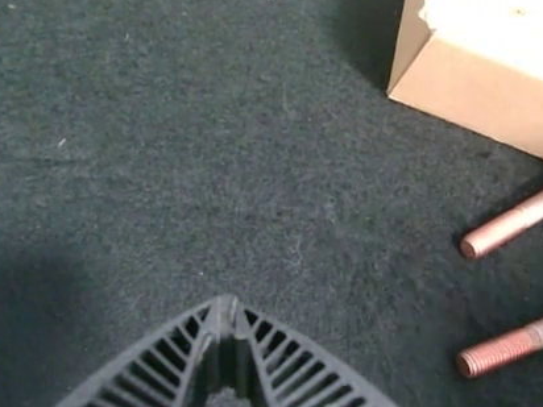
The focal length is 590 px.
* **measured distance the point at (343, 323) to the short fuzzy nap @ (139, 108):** 0.11 m
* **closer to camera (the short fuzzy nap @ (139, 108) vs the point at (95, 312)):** The point at (95, 312)
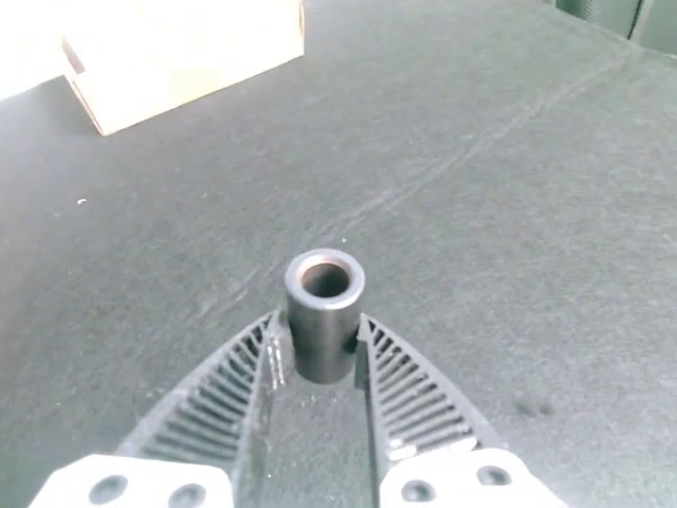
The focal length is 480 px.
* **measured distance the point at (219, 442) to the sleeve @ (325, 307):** 0.04 m
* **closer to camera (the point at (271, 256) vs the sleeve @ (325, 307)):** The sleeve @ (325, 307)
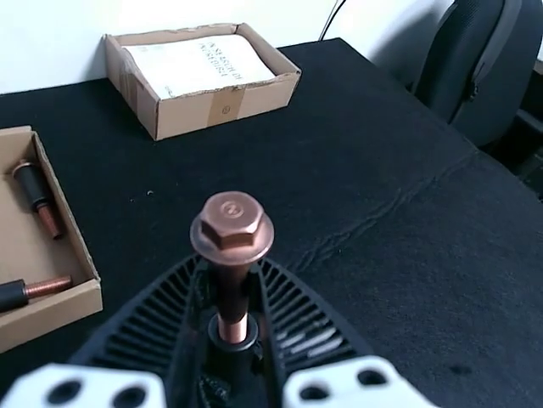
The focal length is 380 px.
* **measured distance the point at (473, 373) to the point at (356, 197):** 0.18 m
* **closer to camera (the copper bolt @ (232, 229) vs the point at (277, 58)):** The copper bolt @ (232, 229)
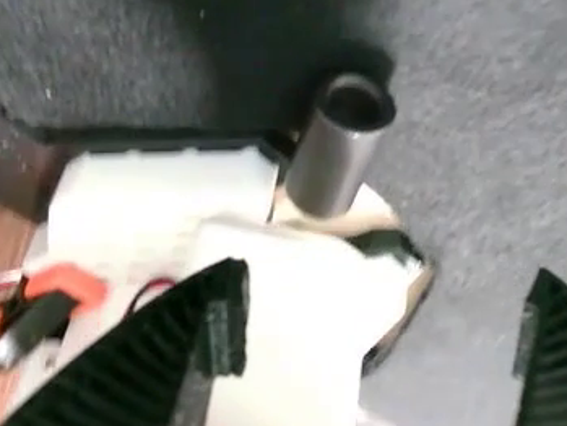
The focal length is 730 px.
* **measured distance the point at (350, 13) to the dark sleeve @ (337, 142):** 0.03 m
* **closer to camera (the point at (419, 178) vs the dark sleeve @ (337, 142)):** The dark sleeve @ (337, 142)
